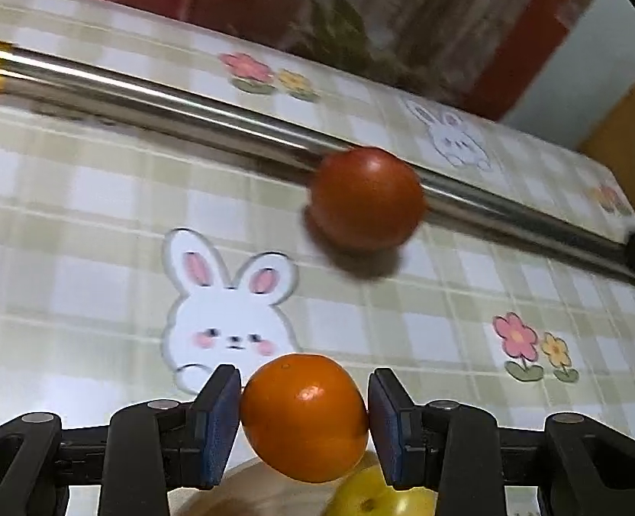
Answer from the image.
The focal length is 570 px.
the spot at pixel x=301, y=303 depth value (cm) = 29.2
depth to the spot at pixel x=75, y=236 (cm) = 25.1
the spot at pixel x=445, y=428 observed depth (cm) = 10.4
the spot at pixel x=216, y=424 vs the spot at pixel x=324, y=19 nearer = spot at pixel x=216, y=424
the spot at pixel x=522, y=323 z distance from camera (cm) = 37.1
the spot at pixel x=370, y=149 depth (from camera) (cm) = 30.9
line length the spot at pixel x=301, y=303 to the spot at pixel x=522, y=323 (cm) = 16.9
